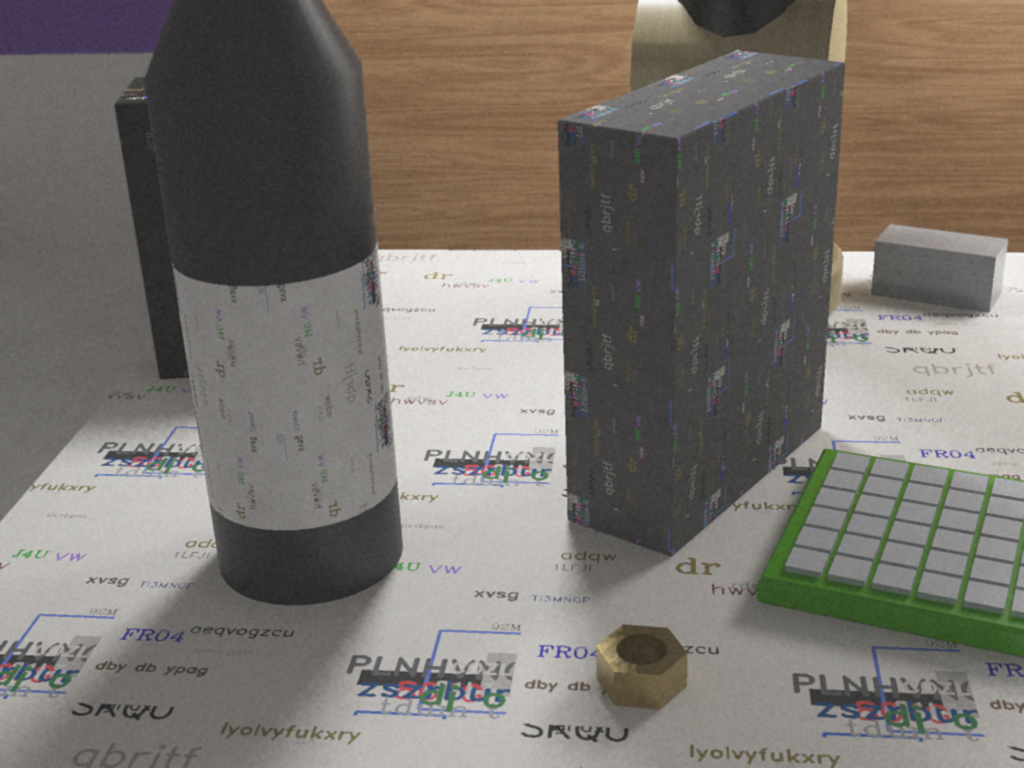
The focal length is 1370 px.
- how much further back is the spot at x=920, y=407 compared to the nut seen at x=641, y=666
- Approximately 9.0 inches
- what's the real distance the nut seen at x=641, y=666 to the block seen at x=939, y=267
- Approximately 18.0 inches
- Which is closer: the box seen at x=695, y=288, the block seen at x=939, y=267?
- The box
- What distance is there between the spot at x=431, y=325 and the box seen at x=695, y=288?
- Approximately 13.2 inches
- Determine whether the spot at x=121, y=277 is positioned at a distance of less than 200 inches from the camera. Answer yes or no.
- Yes
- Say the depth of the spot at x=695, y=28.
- Approximately 32.2 inches
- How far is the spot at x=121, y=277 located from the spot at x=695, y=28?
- Approximately 100.7 inches
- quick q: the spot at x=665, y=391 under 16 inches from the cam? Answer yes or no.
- No
